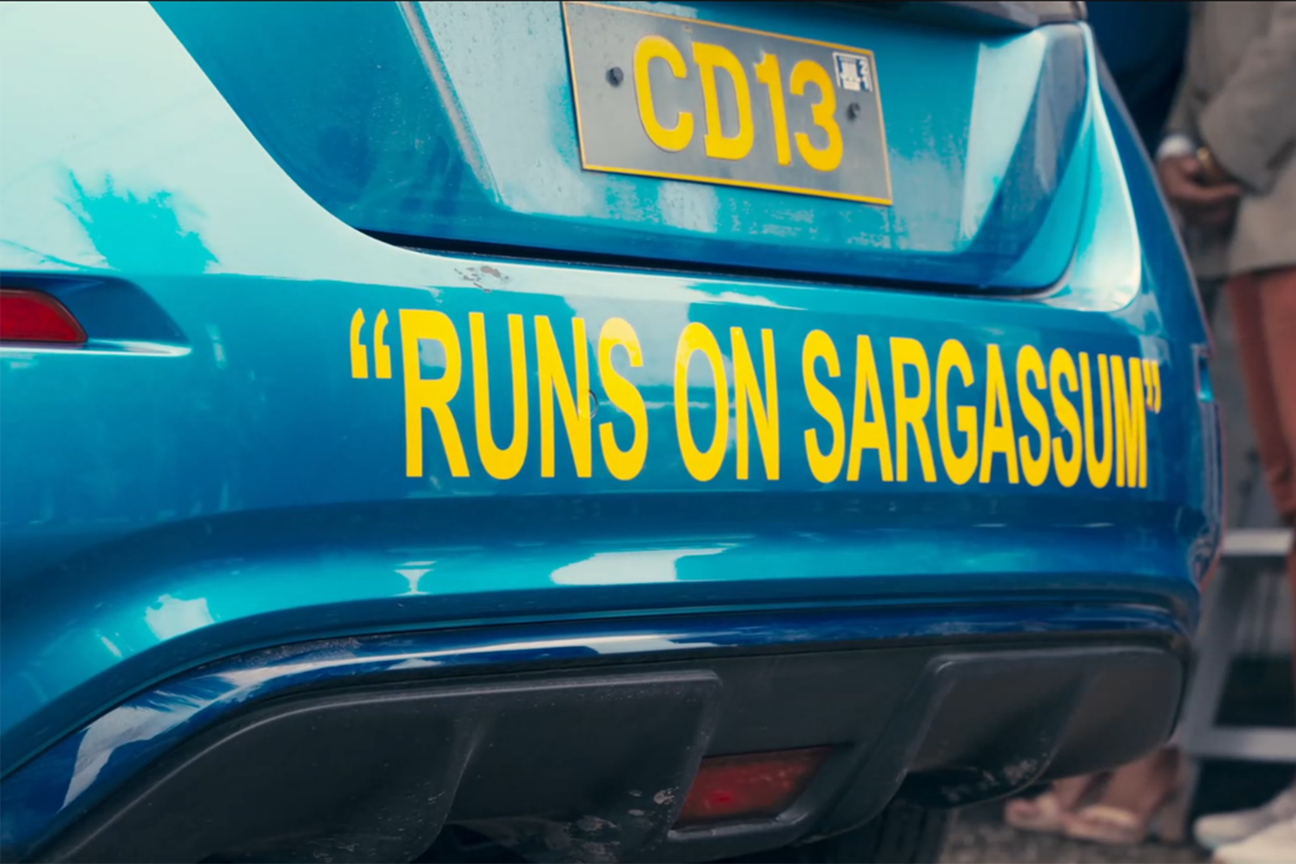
Query: Please estimate the real-world length of the red tail light at (749,785), taking its longest visible dimension. In meters, please.
Result: approximately 0.16m
Query: The red tail light at (749,785) — depth in meters?
Result: approximately 2.24m
